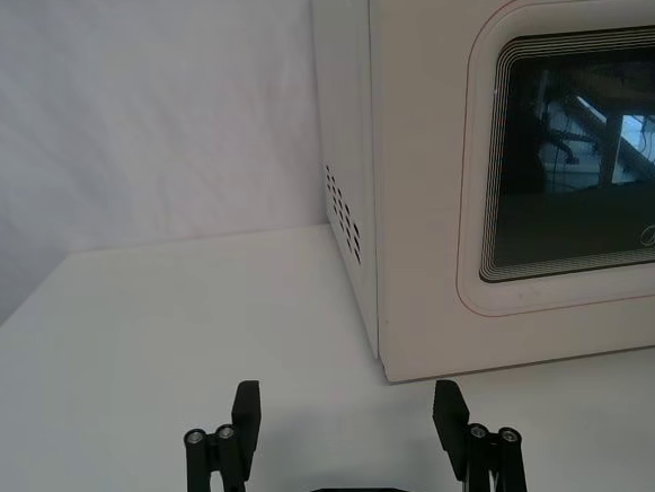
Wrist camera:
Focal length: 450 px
1. Estimate the camera's range to the spot at pixel column 9, row 295. Answer in a sentence.
That's 49.5 centimetres.
2. Give me the direct distance from the spot at pixel column 8, row 436 to the spot at pixel column 93, row 457. Tell me briefly.
Roughly 6.0 centimetres.
3. am i right that the spot at pixel column 573, row 468 is further from camera than the spot at pixel column 273, row 222
nope
4. Depth reading at the spot at pixel column 93, row 457? Answer in a sentence.
The camera is 24.2 centimetres from the spot at pixel column 93, row 457.
5. Given 20 centimetres, is the spot at pixel column 8, row 436 nearer the camera than that?
nope
6. Let me know whether the spot at pixel column 182, row 433 is farther from the camera than 60 centimetres.
nope
7. Report the depth value at the spot at pixel column 428, row 403. Answer in a sentence.
The depth is 26.2 centimetres.
